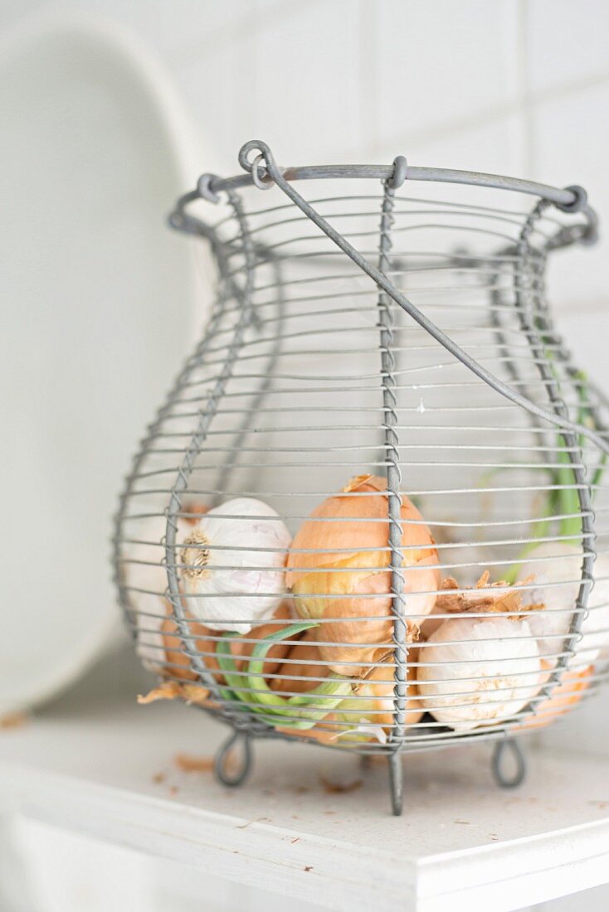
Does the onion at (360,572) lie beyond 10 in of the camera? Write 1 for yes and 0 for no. 1
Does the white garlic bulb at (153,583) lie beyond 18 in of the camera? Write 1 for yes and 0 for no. 1
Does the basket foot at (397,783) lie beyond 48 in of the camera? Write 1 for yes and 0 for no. 0
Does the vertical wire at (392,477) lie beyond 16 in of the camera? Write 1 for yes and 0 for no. 1
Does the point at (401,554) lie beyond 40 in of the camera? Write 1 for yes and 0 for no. 0
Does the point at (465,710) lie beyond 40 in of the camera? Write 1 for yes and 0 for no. 0
